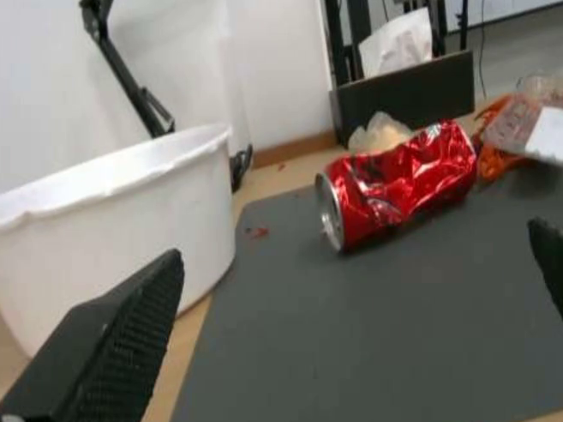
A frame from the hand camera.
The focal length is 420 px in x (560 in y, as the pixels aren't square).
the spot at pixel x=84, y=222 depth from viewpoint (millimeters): 273
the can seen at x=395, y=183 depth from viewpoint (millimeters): 332
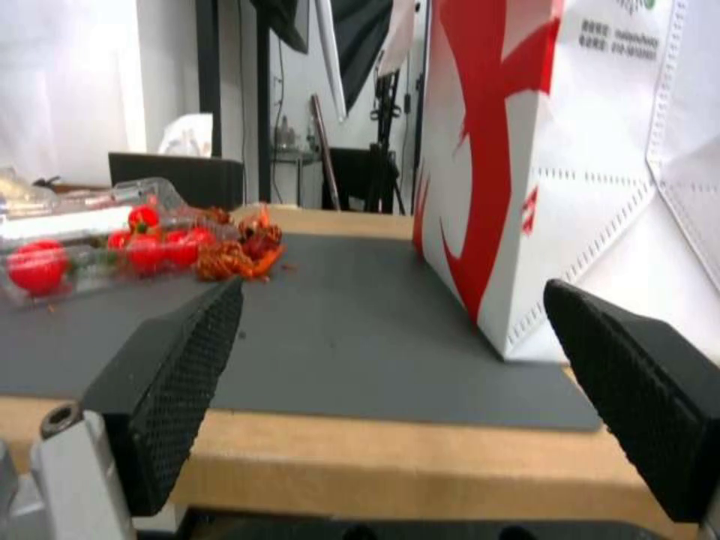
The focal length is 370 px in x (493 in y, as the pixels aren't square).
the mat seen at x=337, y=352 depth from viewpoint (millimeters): 242
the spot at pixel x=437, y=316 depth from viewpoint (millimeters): 303
